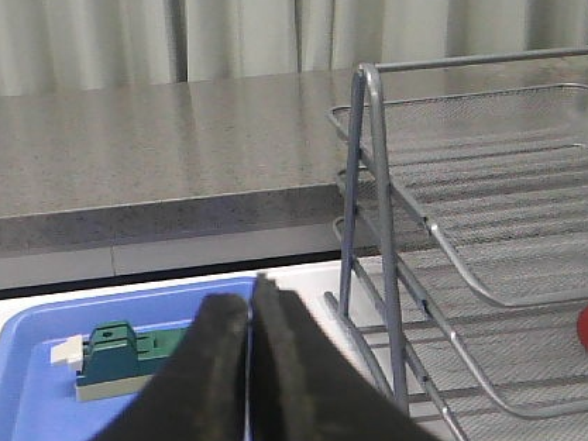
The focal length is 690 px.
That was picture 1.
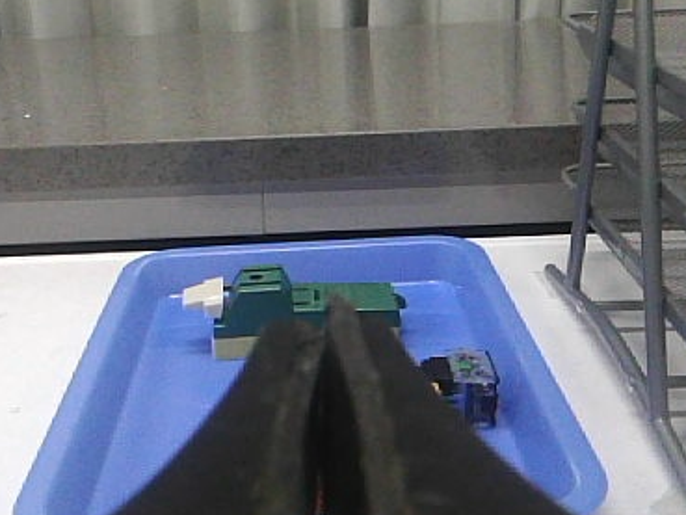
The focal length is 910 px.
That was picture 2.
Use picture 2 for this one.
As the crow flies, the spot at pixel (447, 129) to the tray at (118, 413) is 0.354 m.
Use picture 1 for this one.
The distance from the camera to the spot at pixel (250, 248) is 0.774 m.
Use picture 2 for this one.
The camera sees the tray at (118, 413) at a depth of 0.521 m.
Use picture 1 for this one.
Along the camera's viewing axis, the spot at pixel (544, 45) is 1.417 m out.
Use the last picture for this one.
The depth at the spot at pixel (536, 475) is 0.455 m.
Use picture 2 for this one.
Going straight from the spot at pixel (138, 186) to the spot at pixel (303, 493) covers 0.683 m.
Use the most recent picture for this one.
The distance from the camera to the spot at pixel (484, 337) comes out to 0.577 m.
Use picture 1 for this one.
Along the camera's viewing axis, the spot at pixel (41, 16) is 1.194 m out.
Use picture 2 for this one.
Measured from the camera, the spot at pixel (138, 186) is 0.746 m away.
